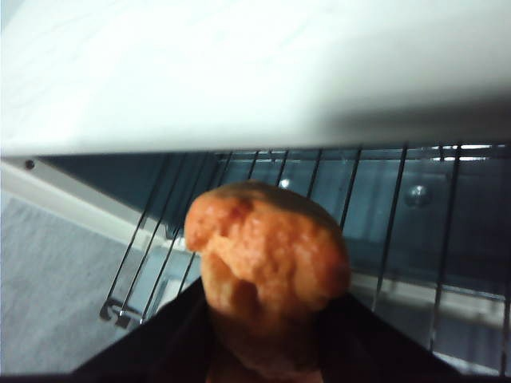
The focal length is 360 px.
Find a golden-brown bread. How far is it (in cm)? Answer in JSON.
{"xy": [272, 249], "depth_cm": 8.4}
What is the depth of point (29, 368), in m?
0.39
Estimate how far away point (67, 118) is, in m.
0.10
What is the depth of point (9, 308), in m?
0.47
